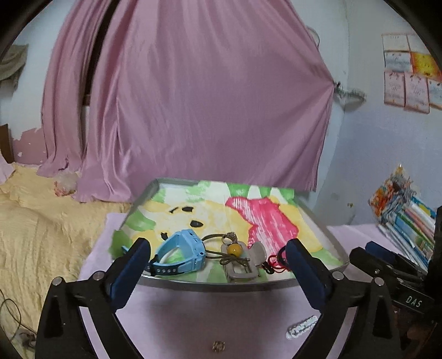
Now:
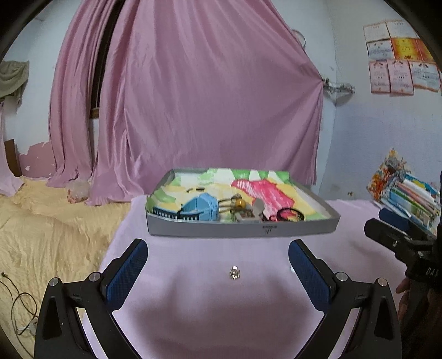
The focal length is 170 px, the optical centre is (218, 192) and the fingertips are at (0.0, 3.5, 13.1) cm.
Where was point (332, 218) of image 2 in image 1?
[342, 264]
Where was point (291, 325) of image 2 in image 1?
out of view
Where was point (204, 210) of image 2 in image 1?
[185, 260]
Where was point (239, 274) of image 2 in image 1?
[224, 347]
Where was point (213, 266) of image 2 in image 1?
[193, 336]
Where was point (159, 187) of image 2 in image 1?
[136, 206]
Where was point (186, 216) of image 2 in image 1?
[161, 268]
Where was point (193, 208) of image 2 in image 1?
[173, 250]
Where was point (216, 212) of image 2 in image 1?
[202, 260]
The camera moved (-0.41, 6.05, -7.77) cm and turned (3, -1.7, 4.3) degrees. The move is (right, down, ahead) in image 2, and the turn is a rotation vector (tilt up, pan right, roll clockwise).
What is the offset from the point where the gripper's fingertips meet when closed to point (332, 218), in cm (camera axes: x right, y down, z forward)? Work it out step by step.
Match in image 1: (342, 264)
Lens distortion: too large to triangulate
Estimated depth ~ 25.5 cm
Right of the camera ~ 20.6 cm
Down from the camera ~ 4.7 cm
From the fingertips = (right, down, depth) - fingertips = (20.6, 4.7, 25.5) - (0.0, 3.5, 13.1) = (20.6, 1.2, 12.4) cm
Between the fingers? no
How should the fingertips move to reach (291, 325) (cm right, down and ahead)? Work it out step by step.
Match in image 1: out of view, so can't triangulate
Estimated depth ~ 12.0 cm
Right of the camera ~ 7.3 cm
Down from the camera ~ 13.4 cm
From the fingertips = (right, down, depth) - fingertips = (7.3, 13.4, 12.0) - (0.0, 3.5, 13.1) = (7.3, 9.9, -1.1) cm
Between the fingers? no
